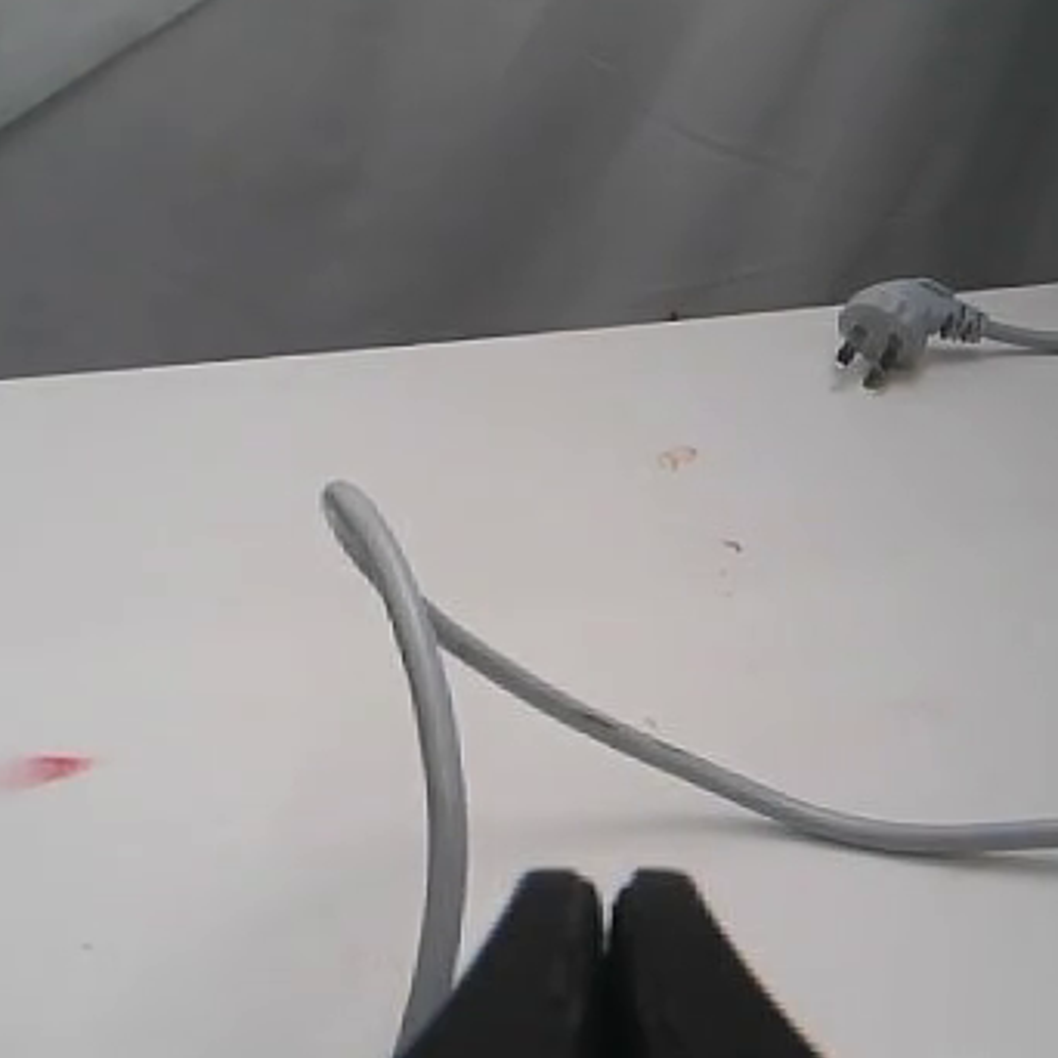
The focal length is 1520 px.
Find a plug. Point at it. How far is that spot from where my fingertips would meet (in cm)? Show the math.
Where the fingertips would meet: at (604, 1056), depth: about 12.0 cm
Plug: at (898, 326), depth: about 60.2 cm
Forward = object depth - fingertip depth = 60.2 - 12.0 = 48.2 cm
Right of the fingertips: about 12.2 cm
Down from the fingertips: about -15.3 cm
Total distance = sqrt(forward^2 + right^2 + down^2) = sqrt(48.2^2 + 12.2^2 + (-15.3)^2) = 52.0 cm
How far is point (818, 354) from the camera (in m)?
0.644
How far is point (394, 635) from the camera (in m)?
0.488
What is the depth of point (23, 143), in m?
0.902
